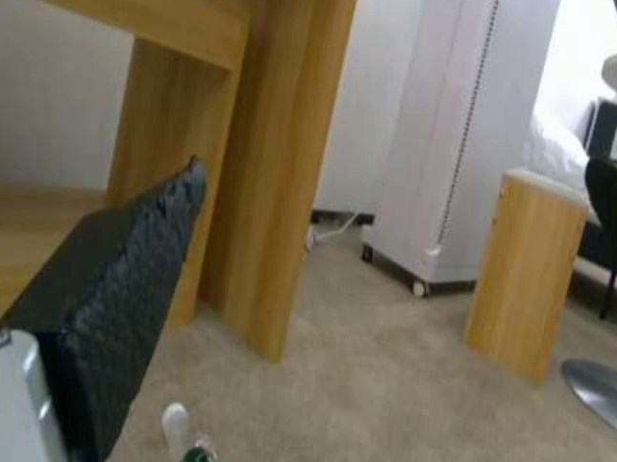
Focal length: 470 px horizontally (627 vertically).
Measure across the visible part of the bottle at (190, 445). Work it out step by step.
True size ≈ 6.0 cm
Edges: (170, 456), (207, 437)
Apparent size = sqrt((207 - 170)^2 + (456 - 437)^2) = 42 px
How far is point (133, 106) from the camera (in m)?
1.034
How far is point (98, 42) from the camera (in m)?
1.117
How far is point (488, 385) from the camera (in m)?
1.151
